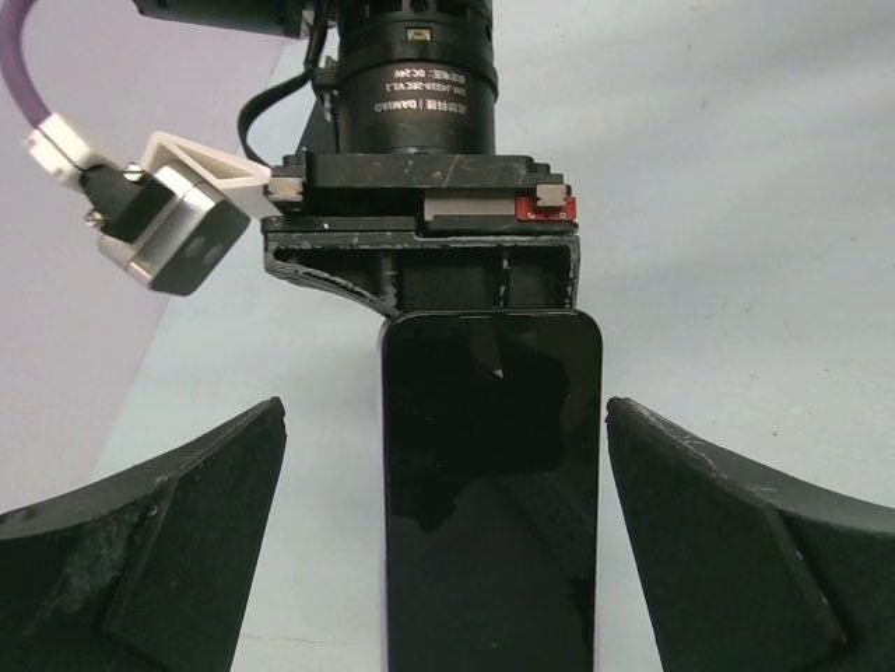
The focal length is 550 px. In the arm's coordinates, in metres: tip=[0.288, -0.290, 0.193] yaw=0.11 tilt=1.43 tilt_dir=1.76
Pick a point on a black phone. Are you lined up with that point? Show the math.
Black phone: pixel (492, 406)
Going straight down, the gripper lands at: (490, 437)
Gap right in the picture ~ 0.003 m
Gap up in the picture ~ 0.009 m
Picture right, in the arm's axes = (cos(yaw), sin(yaw)) = (cos(0.11), sin(0.11)) = (0.994, 0.110)
Picture up, in the arm's axes = (-sin(yaw), cos(yaw)) = (-0.110, 0.994)
Move = gap right * picture right + gap up * picture up = 0.003 * (0.994, 0.110) + 0.009 * (-0.110, 0.994) = (0.002, 0.009) m
Target = tip + move = (0.288, -0.290) + (0.002, 0.009) = (0.290, -0.281) m
Distance to move = sqrt(0.002**2 + 0.009**2) = 0.009 m
Lined up (within 0.02 m)? 0.009 < 0.02, so yes
